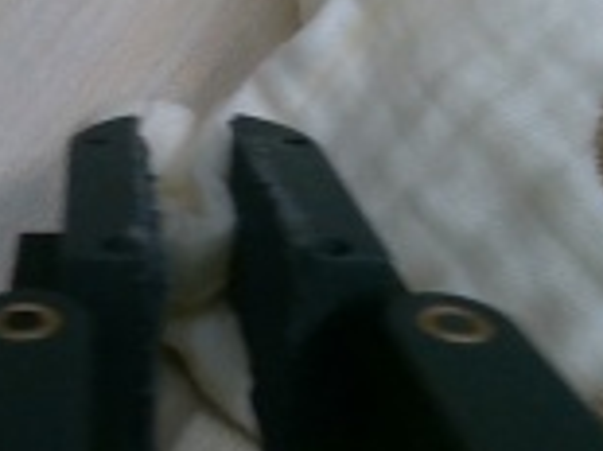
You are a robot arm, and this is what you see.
closer to viewer the point at [309, 239] vs the point at [215, 99] ... The point at [309, 239]
farther target (the point at [468, 274], the point at [71, 312]) ... The point at [468, 274]
the point at [270, 336] depth from viewpoint ... 3.3 inches
range the point at [71, 312] to the point at [468, 274] ... 1.6 inches
